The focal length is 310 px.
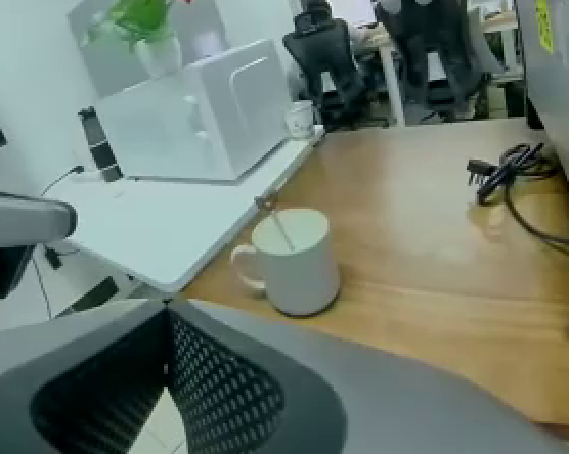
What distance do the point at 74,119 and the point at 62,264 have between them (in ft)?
2.395

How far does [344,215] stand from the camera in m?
0.509

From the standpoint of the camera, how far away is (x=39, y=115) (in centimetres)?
100.0

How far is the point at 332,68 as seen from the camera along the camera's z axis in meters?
2.316

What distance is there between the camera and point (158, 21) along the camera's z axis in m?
0.491

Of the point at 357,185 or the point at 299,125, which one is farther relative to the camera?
the point at 299,125

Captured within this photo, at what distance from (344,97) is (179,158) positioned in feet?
7.031

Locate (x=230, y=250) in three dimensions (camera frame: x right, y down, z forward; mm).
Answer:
(-84, 39, 498)

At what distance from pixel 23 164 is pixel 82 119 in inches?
21.33

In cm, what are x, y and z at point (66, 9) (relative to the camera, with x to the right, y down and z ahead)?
(-99.0, -104.4, 98.2)

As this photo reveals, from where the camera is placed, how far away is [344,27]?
6.610 feet

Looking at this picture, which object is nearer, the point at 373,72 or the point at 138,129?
the point at 138,129

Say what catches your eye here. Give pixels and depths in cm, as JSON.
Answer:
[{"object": "spoon", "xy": [281, 232], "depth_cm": 34.7}]

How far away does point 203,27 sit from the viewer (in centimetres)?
118.2

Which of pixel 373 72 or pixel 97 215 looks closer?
pixel 97 215

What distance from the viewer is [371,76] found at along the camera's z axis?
101.55 inches

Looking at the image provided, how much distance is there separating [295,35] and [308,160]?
1.913 metres

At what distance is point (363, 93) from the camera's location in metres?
2.493
